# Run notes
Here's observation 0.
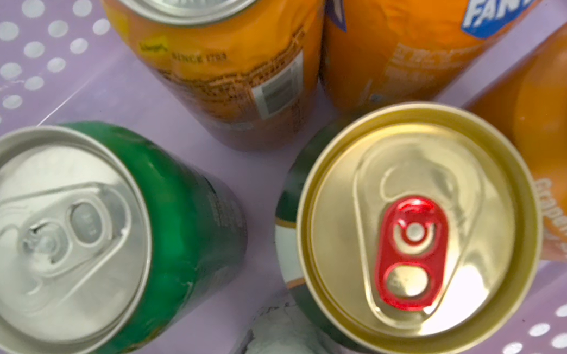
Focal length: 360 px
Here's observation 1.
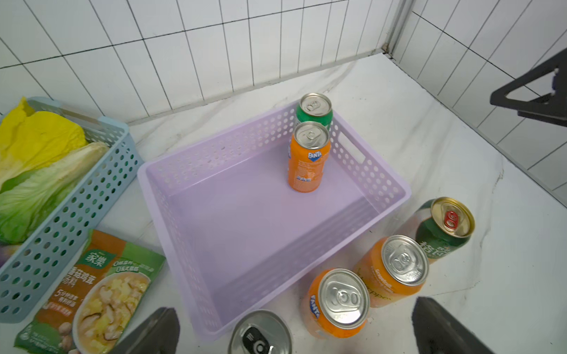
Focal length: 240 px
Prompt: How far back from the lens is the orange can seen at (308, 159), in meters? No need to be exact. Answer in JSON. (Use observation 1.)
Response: {"result_m": 0.35}

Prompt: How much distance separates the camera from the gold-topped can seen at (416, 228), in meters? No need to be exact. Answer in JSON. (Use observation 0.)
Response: {"result_m": 0.08}

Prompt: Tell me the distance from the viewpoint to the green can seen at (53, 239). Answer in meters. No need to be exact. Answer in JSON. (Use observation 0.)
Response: {"result_m": 0.08}

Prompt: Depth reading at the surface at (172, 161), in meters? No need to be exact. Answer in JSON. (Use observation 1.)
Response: {"result_m": 0.37}

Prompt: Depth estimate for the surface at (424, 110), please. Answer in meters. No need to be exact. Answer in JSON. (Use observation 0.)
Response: {"result_m": 0.08}

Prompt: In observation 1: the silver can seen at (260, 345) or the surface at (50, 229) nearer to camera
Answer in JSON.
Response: {"result": "silver can seen at (260, 345)"}

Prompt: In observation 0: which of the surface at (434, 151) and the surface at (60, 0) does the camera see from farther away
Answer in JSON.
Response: {"result": "surface at (60, 0)"}

